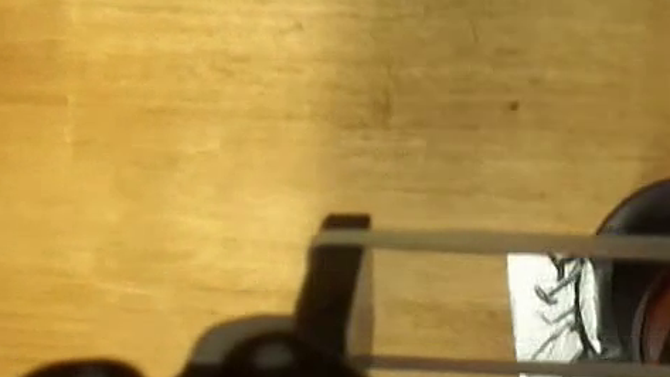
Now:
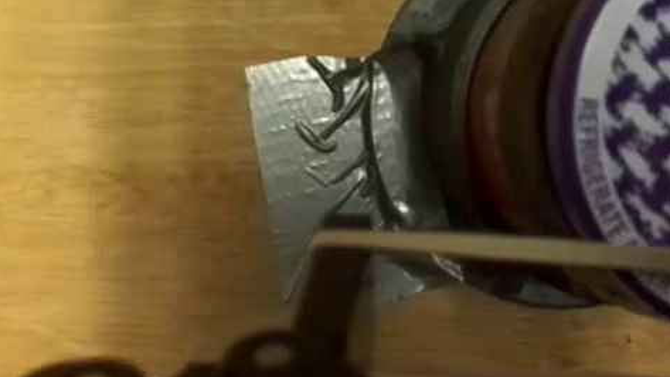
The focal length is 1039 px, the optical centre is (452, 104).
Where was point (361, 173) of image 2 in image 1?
[571, 317]
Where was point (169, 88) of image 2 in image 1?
[461, 262]
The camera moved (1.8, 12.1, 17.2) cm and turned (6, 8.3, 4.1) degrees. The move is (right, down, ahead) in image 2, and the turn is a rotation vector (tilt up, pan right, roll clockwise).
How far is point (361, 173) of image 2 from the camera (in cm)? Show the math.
In image 1: (571, 317)
Lens distortion: small
With the camera's turn undone = (571, 317) rotated by (-6, -8.3, -4.1) degrees = (440, 427)
Parallax in y = 427 - 173 = 254 px
Pixels from centre = 427 - 104 = 323 px
Depth = (focal length * move down - pixels from centre * move ahead) / parallax = (1039 * 12.1 - 323 * 17.2) / 254 = (12571.9 - 5555.6) / 254 = 7016.3 / 254 = 27.6 cm
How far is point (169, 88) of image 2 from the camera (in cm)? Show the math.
In image 1: (461, 262)
Lens distortion: small
With the camera's turn undone = (461, 262) rotated by (-6, -8.3, -4.1) degrees = (324, 382)
Parallax in y = 382 - 88 = 294 px
Pixels from centre = 382 - 104 = 278 px
Depth = (focal length * move down - pixels from centre * move ahead) / parallax = (1039 * 12.1 - 278 * 17.2) / 294 = (12571.9 - 4781.6) / 294 = 7790.3 / 294 = 26.5 cm
